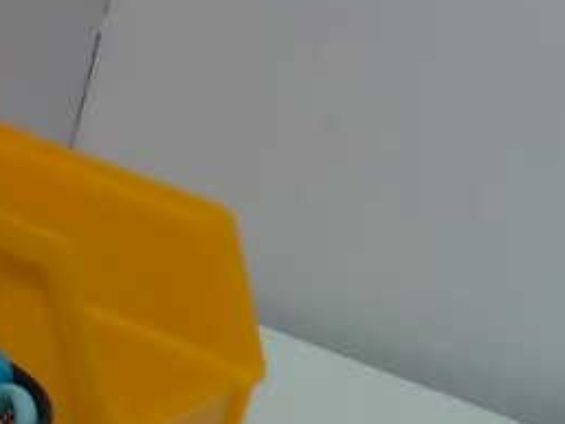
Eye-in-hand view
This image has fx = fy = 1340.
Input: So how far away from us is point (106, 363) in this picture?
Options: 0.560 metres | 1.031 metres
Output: 0.560 metres
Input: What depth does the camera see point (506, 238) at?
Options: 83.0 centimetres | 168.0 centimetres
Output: 83.0 centimetres
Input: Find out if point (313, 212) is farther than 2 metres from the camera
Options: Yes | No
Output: No
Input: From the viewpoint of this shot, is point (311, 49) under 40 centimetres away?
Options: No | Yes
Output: No
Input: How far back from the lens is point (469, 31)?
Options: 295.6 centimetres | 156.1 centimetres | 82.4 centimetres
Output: 82.4 centimetres
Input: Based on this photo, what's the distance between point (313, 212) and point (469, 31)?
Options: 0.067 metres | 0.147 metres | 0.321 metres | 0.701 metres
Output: 0.147 metres
